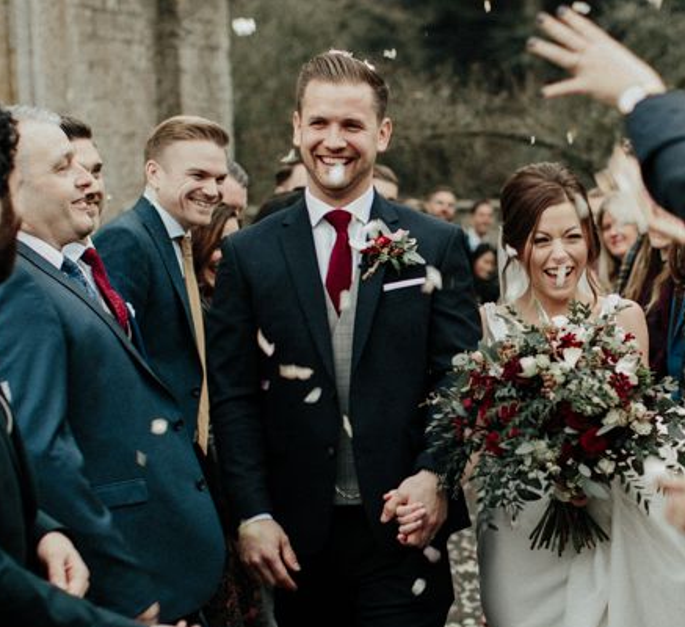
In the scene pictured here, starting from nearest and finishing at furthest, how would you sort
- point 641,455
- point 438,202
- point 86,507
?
point 86,507 < point 641,455 < point 438,202

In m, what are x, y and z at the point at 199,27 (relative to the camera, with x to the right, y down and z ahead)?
(-1.56, -3.14, 17.13)

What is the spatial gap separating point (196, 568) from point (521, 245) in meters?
1.71

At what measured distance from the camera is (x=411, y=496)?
15.0ft

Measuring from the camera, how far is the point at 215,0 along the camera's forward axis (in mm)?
17345

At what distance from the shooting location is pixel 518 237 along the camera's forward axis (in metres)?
5.43

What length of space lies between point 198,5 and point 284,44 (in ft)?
41.0

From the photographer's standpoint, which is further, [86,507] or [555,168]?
[555,168]

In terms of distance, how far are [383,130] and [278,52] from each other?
80.8 ft

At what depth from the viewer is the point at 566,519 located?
4872 millimetres

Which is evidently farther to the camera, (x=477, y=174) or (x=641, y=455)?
(x=477, y=174)

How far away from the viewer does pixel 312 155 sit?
4854mm

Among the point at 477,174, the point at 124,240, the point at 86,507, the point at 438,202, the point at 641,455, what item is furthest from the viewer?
the point at 477,174

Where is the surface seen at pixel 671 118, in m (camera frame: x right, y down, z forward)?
(0.60, -0.35, 2.79)

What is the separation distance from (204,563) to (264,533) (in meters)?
0.20

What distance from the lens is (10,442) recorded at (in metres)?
3.23

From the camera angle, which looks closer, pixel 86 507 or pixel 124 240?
pixel 86 507

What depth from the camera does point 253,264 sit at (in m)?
4.86

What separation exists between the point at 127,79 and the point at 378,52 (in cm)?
1598

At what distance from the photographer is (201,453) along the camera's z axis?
5.96 meters

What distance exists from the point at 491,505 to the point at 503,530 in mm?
346

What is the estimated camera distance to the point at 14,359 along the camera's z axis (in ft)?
13.2

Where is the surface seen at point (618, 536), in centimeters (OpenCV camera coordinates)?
(89, 72, 488)
